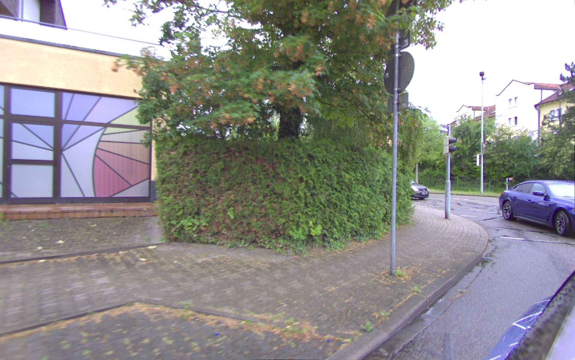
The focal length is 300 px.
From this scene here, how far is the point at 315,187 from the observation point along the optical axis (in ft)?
16.9

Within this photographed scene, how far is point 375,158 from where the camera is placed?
21.8 feet

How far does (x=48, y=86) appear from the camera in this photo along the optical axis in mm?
7594

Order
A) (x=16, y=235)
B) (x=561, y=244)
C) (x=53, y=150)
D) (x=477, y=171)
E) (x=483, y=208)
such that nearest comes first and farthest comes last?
(x=16, y=235) → (x=561, y=244) → (x=53, y=150) → (x=483, y=208) → (x=477, y=171)

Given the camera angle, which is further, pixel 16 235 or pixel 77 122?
pixel 77 122

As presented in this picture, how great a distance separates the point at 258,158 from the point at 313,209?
128cm

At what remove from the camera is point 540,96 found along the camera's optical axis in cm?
4639

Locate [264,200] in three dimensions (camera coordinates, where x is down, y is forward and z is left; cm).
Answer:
(40, 507, 33)

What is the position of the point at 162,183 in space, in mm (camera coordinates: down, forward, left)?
(125, 5478, 2228)

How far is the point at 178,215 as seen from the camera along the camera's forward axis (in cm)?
540

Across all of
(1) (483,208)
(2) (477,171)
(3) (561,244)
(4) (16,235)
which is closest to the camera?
(4) (16,235)

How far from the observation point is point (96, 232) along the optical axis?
19.3 feet

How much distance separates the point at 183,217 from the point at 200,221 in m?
0.30

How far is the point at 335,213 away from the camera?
18.6 feet

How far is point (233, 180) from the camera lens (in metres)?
5.14

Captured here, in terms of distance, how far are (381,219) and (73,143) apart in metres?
8.20

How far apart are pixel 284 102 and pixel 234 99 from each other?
0.66 meters

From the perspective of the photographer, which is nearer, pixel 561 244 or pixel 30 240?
pixel 30 240

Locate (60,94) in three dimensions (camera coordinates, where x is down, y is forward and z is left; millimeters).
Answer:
(-2066, 7776, 5843)

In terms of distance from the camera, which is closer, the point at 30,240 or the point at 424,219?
the point at 30,240

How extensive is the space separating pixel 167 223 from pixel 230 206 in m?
1.25

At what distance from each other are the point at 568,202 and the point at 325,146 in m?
7.41

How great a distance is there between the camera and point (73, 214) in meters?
6.77
